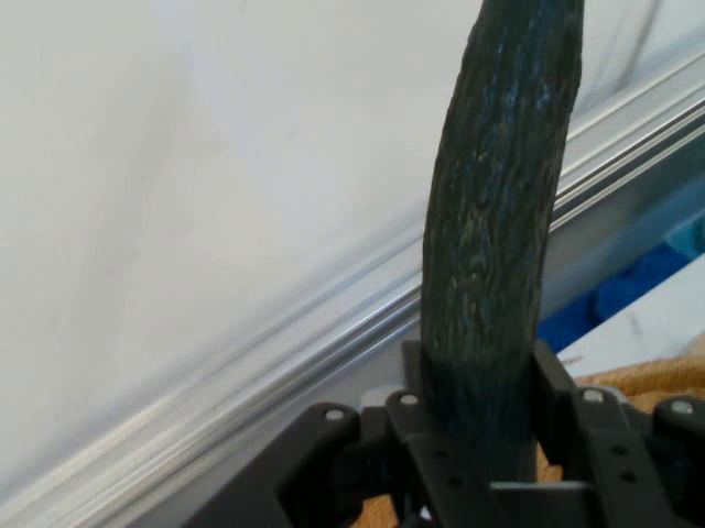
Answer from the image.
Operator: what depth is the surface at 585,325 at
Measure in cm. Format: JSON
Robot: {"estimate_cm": 72.9}
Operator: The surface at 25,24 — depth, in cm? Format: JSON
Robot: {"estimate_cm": 36.2}
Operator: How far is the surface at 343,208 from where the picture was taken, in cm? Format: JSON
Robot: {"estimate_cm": 57.5}
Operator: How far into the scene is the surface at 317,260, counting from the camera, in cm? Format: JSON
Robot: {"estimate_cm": 59.6}
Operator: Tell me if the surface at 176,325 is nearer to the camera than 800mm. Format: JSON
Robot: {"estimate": true}
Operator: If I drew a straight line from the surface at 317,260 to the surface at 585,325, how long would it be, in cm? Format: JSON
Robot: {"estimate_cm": 32.2}
